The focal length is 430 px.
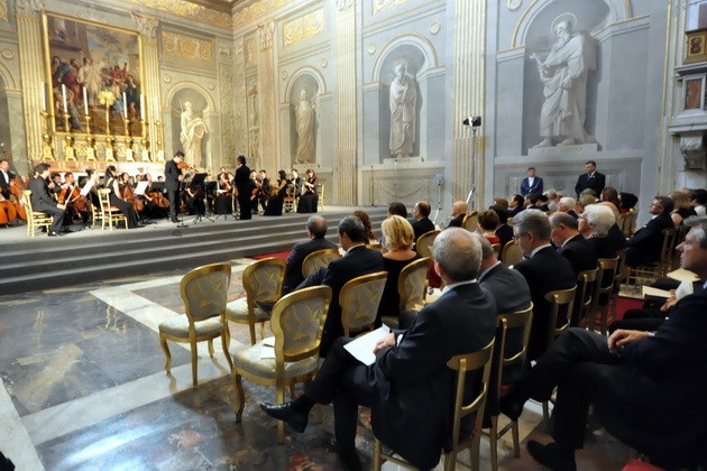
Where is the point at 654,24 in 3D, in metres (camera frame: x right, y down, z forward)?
(5.59, -3.92, 8.04)

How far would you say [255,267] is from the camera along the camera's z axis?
10.5 feet

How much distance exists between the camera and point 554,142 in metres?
9.61

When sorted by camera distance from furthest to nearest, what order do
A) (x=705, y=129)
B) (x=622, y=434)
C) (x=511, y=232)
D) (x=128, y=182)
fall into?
(x=128, y=182)
(x=705, y=129)
(x=511, y=232)
(x=622, y=434)

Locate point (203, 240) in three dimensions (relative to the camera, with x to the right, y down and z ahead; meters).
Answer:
(-2.87, 0.10, 8.31)

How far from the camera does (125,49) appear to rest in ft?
47.1

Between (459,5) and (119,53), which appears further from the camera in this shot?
(119,53)

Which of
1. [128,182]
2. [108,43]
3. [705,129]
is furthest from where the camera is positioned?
[108,43]

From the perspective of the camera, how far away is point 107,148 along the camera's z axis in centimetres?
1377

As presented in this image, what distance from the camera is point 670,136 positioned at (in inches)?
308

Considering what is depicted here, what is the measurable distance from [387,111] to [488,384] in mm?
11752

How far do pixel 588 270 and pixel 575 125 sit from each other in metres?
7.62

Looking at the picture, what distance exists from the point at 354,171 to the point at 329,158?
1336 mm

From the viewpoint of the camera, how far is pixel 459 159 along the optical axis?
11000 mm

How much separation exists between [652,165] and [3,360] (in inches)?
395

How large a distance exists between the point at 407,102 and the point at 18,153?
11.2 meters

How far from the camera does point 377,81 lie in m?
12.7

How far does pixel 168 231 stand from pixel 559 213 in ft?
23.1

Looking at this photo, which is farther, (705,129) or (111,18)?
(111,18)

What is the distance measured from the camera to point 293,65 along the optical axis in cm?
1510

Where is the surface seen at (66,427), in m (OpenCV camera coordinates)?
(-1.70, 1.14, 2.57)

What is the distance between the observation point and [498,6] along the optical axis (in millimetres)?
10102
